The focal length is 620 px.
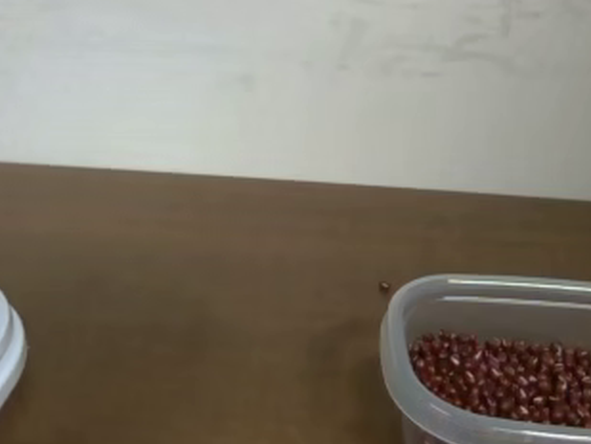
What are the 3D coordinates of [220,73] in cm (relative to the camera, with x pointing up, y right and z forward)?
(13.8, -7.0, 58.9)

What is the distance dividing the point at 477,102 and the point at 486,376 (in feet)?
1.124

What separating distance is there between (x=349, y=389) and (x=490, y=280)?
103 millimetres

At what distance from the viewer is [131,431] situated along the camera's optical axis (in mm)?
322

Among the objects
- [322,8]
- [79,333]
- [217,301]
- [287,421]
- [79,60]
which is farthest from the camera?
[79,60]

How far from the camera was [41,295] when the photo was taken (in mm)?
431

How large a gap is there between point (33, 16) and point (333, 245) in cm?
35.0

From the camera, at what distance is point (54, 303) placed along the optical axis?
423 millimetres

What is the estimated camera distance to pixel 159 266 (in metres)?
0.470

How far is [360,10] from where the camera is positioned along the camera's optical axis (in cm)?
55.4

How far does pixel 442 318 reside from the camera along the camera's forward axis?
1.080ft

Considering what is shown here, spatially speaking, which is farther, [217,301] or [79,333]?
[217,301]

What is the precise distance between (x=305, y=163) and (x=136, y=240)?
194 mm

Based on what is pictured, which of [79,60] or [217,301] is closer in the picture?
[217,301]

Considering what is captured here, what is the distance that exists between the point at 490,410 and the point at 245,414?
13.0cm

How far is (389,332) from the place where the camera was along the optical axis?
28.7 cm

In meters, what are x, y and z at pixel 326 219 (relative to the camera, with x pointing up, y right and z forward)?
(0.002, 0.027, 0.556)

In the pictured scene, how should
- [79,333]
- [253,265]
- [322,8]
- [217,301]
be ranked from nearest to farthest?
[79,333], [217,301], [253,265], [322,8]

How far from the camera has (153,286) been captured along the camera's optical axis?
44.8cm

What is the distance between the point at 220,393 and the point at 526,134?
0.398 m

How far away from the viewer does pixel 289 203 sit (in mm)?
582

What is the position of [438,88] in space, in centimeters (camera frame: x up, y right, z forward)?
(12.2, 13.2, 57.9)

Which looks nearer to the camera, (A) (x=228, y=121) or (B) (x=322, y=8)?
(B) (x=322, y=8)
